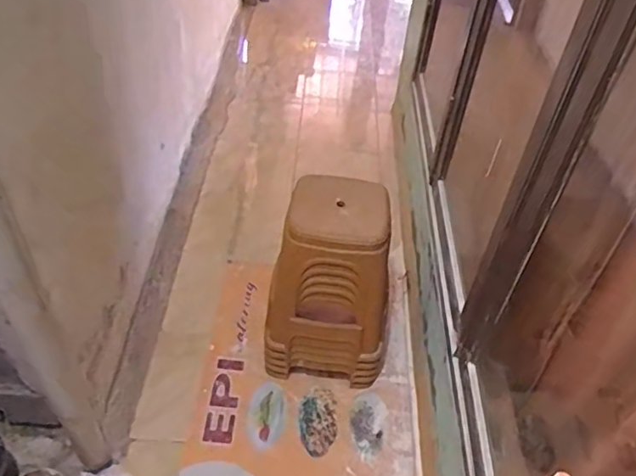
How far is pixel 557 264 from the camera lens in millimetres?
1365

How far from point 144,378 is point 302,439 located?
511 mm

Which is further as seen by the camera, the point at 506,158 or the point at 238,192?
the point at 238,192

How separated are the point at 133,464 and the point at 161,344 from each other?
1.350 feet

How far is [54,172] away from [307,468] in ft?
3.368

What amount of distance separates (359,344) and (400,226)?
2.718ft

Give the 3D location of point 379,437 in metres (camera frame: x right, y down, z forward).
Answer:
(0.184, 0.600, 1.650)

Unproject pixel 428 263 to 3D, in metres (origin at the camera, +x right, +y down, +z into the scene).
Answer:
(0.366, 0.086, 1.862)

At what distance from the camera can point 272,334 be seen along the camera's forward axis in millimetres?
1633

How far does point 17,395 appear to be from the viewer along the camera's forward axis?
1.427 metres

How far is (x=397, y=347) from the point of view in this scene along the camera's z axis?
6.260 ft

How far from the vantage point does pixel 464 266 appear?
1847 mm

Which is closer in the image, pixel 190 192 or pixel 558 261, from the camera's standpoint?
pixel 558 261

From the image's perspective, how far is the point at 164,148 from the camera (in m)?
2.281

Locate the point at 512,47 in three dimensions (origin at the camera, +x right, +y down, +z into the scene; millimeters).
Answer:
(525, -509, 1562)

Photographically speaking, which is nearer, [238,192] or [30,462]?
[30,462]

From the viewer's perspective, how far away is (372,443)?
1633 mm

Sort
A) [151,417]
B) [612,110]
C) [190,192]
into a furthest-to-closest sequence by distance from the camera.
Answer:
[190,192] → [151,417] → [612,110]

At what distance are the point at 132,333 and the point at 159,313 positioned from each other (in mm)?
132

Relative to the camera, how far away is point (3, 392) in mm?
1422

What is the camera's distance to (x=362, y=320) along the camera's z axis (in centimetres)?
158.4

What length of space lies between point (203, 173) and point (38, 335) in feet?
4.470

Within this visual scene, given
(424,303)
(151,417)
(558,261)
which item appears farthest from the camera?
(424,303)
